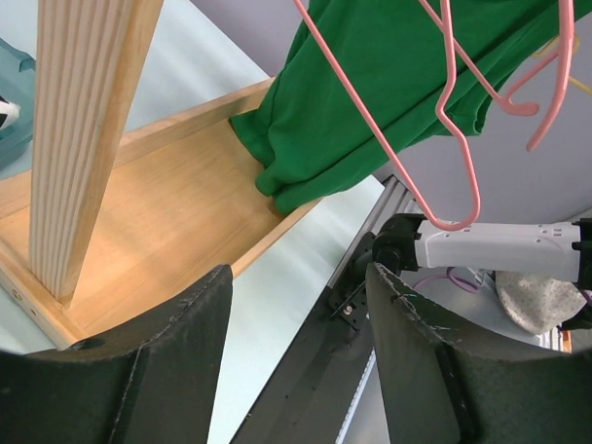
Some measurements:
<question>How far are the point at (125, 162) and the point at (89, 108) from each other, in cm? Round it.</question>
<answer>38cm</answer>
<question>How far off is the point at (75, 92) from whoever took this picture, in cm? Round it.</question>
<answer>18cm</answer>
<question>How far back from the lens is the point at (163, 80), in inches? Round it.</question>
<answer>26in</answer>
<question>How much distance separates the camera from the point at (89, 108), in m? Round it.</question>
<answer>0.18m</answer>
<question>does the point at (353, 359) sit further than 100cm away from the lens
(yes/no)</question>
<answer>no</answer>
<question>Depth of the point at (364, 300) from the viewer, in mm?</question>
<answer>627mm</answer>
